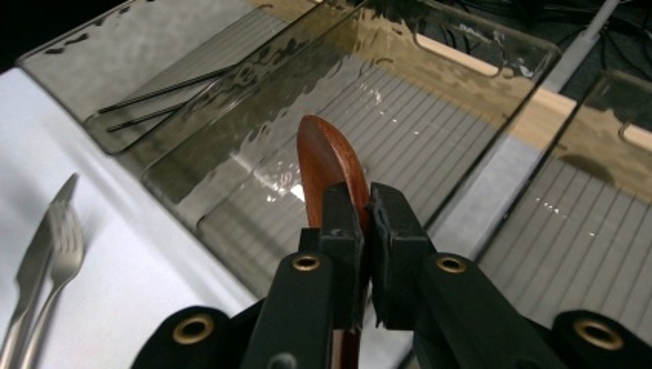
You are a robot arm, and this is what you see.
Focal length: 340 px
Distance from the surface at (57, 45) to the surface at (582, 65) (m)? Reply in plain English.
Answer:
As the crow flies, the surface at (582, 65) to the surface at (57, 45) is 1.567 meters.
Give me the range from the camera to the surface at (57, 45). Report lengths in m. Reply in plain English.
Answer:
The surface at (57, 45) is at a depth of 0.284 meters.
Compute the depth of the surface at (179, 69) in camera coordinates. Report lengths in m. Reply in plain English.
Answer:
The surface at (179, 69) appears at a camera distance of 0.369 meters.
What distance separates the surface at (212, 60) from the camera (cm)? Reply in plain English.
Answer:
From where the picture was taken, the surface at (212, 60) is about 37.2 centimeters away.
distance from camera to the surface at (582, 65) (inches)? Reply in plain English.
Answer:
The surface at (582, 65) appears at a camera distance of 49.1 inches.
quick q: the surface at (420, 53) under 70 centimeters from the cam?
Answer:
Yes.
